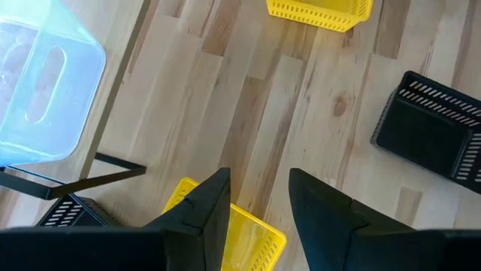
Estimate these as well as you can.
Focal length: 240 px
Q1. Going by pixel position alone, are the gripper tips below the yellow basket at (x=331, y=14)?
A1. yes

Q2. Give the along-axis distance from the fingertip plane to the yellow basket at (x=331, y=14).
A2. 0.296 m

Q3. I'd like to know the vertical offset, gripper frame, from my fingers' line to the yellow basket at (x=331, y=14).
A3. 0.104 m up

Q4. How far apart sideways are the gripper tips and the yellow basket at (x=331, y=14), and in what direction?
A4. 0.119 m right

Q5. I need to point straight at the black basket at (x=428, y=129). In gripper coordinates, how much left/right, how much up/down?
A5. 0.273 m right, 0.058 m down

